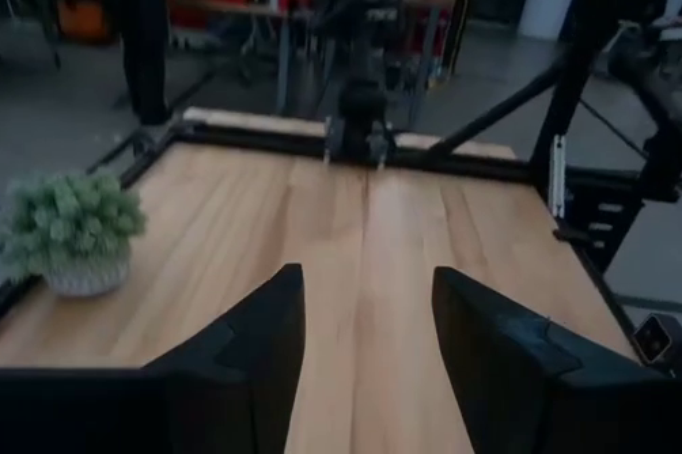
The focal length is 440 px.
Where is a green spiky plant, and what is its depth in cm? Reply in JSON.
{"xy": [71, 218], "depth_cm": 44.8}
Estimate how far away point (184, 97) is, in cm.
329.8
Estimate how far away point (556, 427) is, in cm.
5.9
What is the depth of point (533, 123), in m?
3.36
